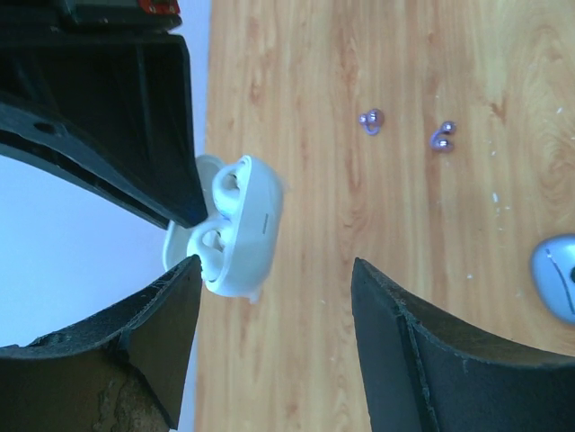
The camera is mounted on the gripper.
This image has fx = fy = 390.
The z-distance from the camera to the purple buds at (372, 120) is 42.0 centimetres.
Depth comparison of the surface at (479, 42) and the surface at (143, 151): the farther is the surface at (479, 42).
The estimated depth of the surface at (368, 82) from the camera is 44.6 centimetres.
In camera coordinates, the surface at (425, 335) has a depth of 8.0 centimetres.
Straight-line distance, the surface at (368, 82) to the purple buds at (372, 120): 5.6 centimetres.
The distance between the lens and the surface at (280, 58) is 57.3 centimetres.
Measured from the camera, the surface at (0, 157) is 50.9 centimetres away.
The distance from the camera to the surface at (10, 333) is 49.5 centimetres.
